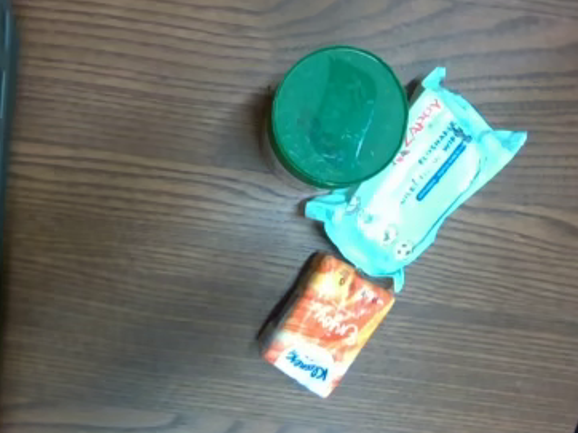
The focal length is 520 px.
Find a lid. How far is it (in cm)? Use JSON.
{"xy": [339, 122], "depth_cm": 24.0}
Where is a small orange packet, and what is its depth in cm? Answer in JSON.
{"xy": [334, 310], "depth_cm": 30.9}
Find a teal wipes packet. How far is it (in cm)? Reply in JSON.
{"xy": [384, 214], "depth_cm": 30.6}
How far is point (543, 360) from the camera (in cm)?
34.9
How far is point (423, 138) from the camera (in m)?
0.301
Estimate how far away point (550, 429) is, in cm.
35.3
